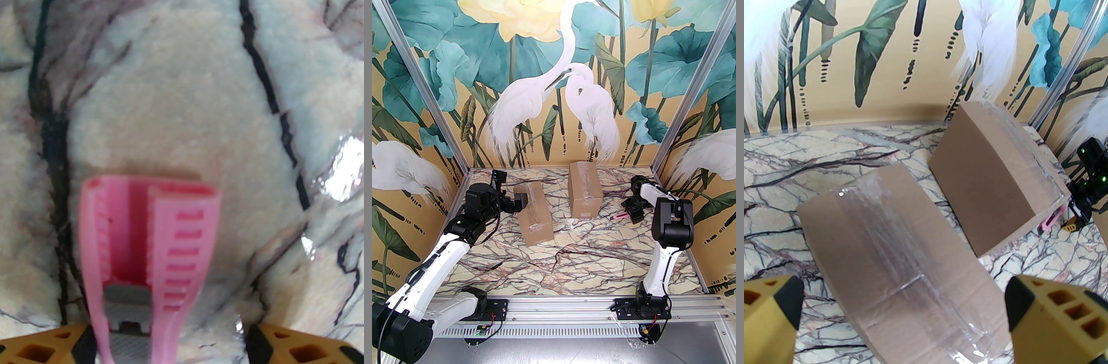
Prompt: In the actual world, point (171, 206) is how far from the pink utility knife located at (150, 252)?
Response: 1.4 cm.

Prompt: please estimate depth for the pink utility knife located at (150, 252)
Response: 6.8 cm.

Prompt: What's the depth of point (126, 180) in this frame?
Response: 7.1 cm.

